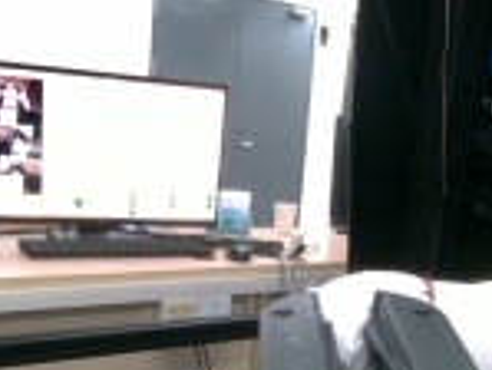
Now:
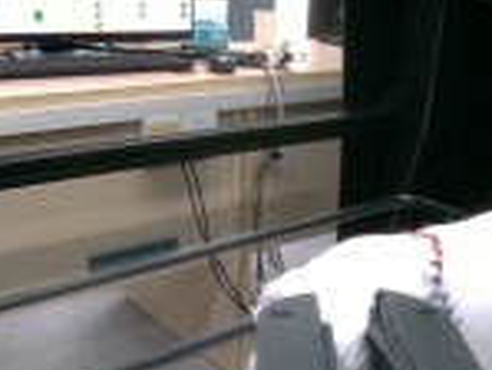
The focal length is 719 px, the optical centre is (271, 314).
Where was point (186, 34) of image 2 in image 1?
[210, 222]
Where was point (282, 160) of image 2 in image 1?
hidden
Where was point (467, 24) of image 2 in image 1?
[462, 232]
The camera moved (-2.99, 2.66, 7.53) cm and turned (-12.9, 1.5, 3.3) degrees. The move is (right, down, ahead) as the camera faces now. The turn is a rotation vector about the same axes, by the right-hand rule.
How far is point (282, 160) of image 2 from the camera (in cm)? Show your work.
Match in image 1: hidden, so can't triangulate
Estimated depth ≈ 167.4 cm
